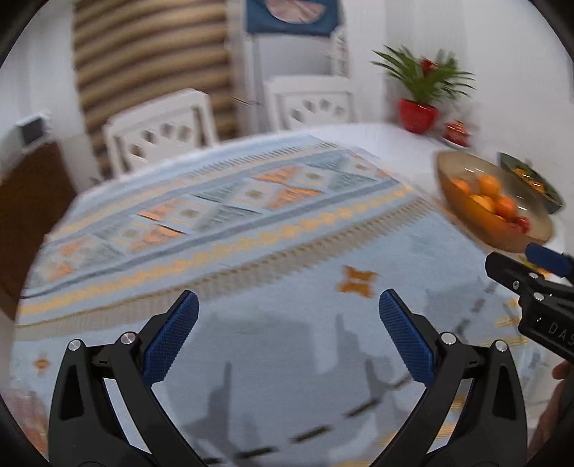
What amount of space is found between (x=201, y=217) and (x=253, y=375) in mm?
217

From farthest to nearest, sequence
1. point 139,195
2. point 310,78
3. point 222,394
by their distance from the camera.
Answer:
point 310,78 > point 139,195 > point 222,394

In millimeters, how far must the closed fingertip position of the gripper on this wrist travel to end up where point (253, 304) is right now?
74

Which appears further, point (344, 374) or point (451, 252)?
point (451, 252)

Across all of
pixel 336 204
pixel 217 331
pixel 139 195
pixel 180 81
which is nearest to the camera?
pixel 217 331

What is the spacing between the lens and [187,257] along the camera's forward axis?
237mm

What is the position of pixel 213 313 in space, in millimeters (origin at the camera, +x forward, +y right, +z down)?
(184, -67, 75)

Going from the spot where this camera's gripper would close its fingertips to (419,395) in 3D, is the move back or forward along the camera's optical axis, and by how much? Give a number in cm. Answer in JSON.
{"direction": "back", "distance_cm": 1.9}

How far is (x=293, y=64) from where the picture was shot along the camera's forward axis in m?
0.953

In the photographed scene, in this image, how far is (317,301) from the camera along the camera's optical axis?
0.190 meters

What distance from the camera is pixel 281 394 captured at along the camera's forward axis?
0.425 feet

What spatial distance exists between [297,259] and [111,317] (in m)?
0.218

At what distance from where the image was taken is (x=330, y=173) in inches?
14.17

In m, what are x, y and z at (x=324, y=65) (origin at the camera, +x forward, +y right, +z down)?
(0.996, 0.214, -0.937)

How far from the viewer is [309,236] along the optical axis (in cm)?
25.5

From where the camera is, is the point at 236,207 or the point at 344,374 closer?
the point at 344,374

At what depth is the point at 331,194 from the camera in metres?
0.315

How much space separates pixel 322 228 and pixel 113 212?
0.363m

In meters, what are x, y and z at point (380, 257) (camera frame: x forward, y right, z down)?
(0.224, 0.101, 0.029)

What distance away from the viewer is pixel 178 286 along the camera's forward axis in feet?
0.675

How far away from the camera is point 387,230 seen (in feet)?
0.835

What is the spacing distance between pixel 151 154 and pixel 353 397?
78.0cm

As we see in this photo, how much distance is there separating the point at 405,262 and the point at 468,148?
2.309ft

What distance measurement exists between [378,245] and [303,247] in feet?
0.282

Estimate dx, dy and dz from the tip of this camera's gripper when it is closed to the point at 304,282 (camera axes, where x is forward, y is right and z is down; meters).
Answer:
(0.077, 0.017, 0.015)

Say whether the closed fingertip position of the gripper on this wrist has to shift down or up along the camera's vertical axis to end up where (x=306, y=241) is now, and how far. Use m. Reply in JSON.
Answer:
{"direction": "up", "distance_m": 0.023}

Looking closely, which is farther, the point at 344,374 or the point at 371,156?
the point at 371,156
